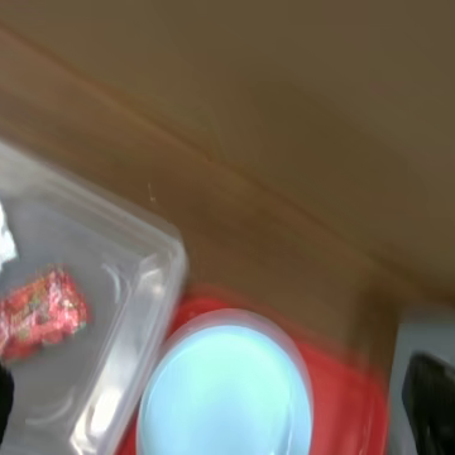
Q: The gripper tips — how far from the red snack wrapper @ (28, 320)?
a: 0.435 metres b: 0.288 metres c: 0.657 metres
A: b
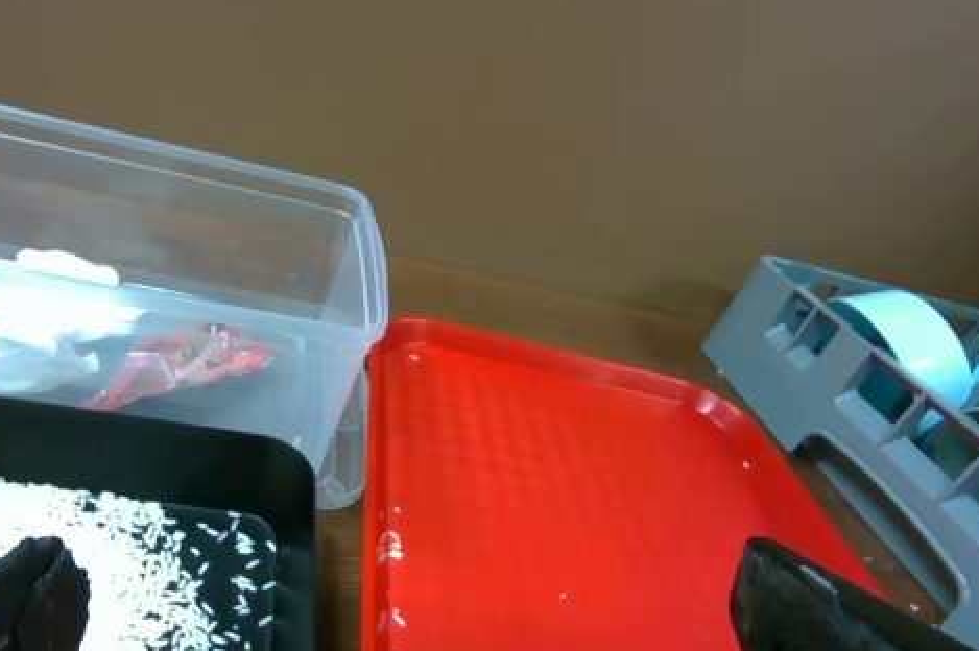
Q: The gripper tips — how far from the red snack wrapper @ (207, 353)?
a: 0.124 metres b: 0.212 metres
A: b
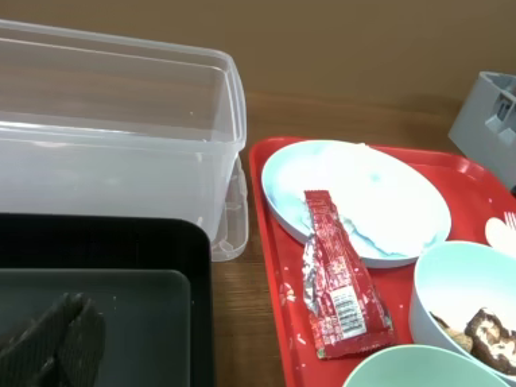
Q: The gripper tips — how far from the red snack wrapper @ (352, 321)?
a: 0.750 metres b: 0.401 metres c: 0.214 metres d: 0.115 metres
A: c
